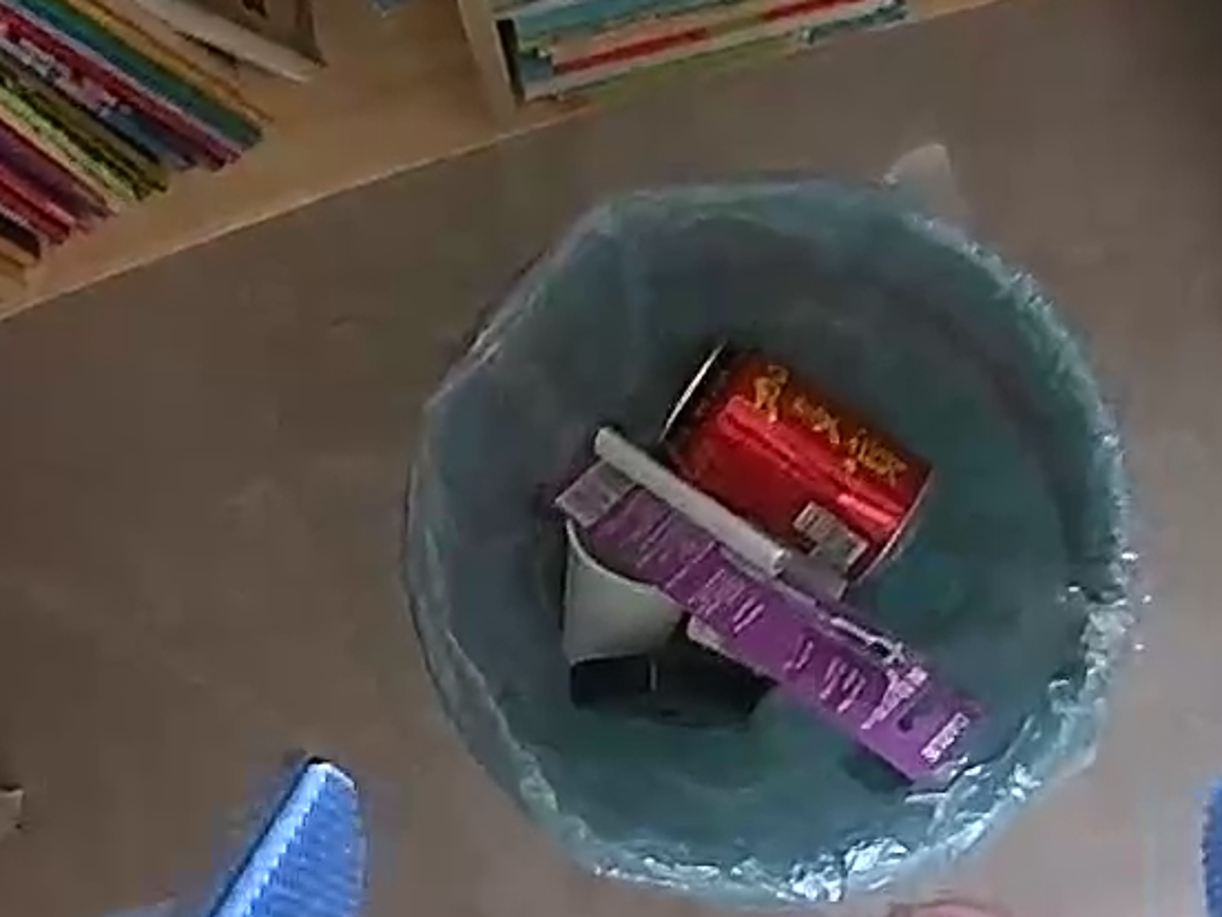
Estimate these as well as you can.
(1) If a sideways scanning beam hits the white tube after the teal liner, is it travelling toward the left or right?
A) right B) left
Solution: B)
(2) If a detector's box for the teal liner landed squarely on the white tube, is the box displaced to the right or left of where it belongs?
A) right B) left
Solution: B)
